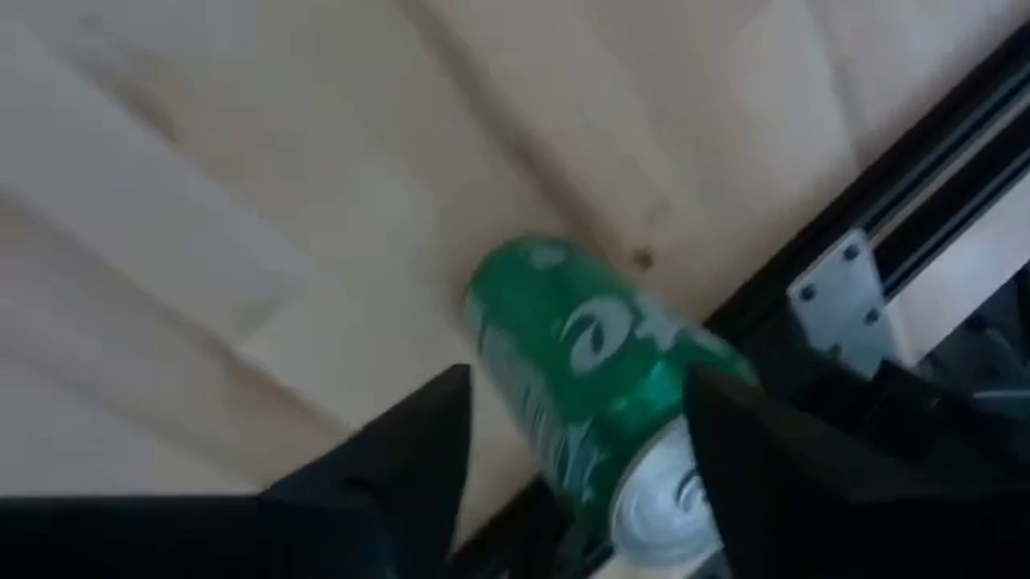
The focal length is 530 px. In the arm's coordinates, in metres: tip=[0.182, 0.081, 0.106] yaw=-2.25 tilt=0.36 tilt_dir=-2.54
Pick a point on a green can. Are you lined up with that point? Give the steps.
Green can: pixel (604, 394)
Where the gripper would land: (443, 215)
Gap right in the image ~ 0.020 m
Gap up in the image ~ -0.020 m
Image right, in the arm's axes = (cos(yaw), sin(yaw)) = (cos(-2.25), sin(-2.25)) = (-0.628, -0.778)
Image up, in the arm's axes = (-sin(yaw), cos(yaw)) = (0.778, -0.628)
Move = gap right * image right + gap up * image up = 0.020 * (-0.628, -0.778) + (-0.020) * (0.778, -0.628) = (-0.028, -0.003) m
New position = tip + move = (0.182, 0.081) + (-0.028, -0.003) = (0.154, 0.078) m
Distance to move = sqrt((-0.028)**2 + (-0.003)**2) = 0.028 m
Lined up (within 0.02 m)? 0.028 >= 0.02, so no
